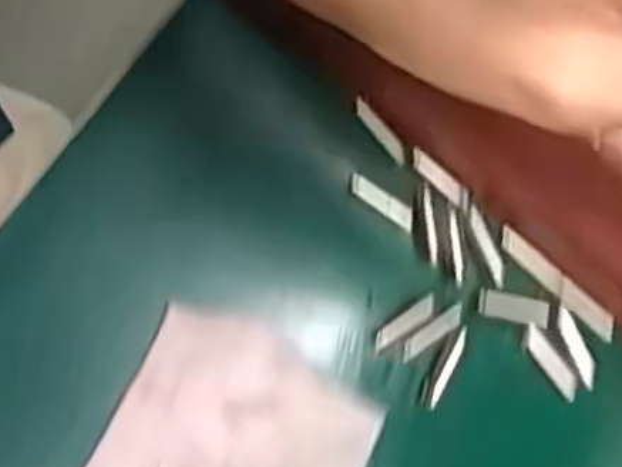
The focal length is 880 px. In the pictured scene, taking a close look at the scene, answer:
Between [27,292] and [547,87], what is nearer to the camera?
[547,87]

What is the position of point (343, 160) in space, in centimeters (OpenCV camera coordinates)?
(1.1, -2.6, 31.5)

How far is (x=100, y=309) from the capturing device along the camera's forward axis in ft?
0.96

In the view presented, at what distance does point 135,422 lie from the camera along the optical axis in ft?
0.93

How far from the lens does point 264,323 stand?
298 mm

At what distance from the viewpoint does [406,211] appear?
31.3cm

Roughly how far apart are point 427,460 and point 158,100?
15.5cm

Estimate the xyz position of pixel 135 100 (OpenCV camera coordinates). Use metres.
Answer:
(-0.062, -0.047, 0.309)

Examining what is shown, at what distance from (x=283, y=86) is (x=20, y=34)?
302 mm

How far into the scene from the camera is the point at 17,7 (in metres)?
0.54

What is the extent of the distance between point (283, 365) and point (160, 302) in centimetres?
4.6

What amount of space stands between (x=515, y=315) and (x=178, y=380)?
0.12m

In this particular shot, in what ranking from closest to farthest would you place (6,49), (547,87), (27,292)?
(547,87) < (27,292) < (6,49)

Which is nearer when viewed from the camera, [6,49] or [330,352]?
[330,352]

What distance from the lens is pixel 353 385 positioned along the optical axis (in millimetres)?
299

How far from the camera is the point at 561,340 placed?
31.1 centimetres

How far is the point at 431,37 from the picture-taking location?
0.17 m

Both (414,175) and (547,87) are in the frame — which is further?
(414,175)

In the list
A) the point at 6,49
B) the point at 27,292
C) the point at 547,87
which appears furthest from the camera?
the point at 6,49

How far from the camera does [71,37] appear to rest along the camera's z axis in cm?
55.7

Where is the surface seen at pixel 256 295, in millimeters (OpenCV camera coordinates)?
(-19, 21, 301)

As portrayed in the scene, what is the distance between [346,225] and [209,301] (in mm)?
54

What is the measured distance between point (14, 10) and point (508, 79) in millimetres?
453
